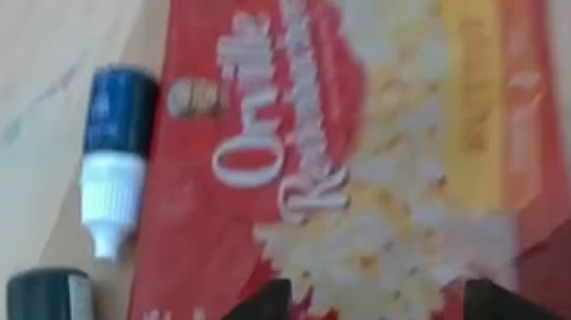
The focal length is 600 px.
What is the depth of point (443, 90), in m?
0.14
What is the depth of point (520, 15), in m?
0.15
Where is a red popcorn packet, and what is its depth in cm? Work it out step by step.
Pixel: (359, 156)
Edge pixels: (153, 155), (560, 143)
Size in pixels = √((560 - 153)² + (155 - 143)²) = 407 px
Real size ≈ 9.6 cm
Depth = focal length × real size / size in pixels = 600 × 9.6 / 407 = 14.2 cm
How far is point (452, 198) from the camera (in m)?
0.14
